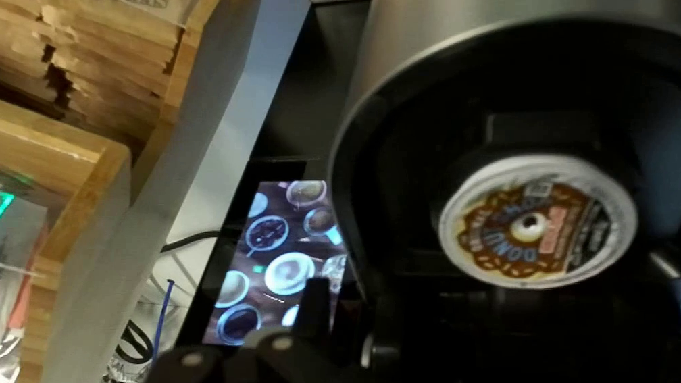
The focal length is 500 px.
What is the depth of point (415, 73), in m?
0.112
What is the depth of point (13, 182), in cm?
19.0
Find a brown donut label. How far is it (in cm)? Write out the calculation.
Location: (493, 240)
Opposite edges: (464, 251), (607, 213)
Size in pixels = sqrt((607 - 464)^2 + (251 - 213)^2) = 148 px
Actual size: about 3.9 cm
Depth = focal length * actual size / size in pixels = 500 * 3.9 / 148 = 13.2 cm
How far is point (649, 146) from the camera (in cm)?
12.8
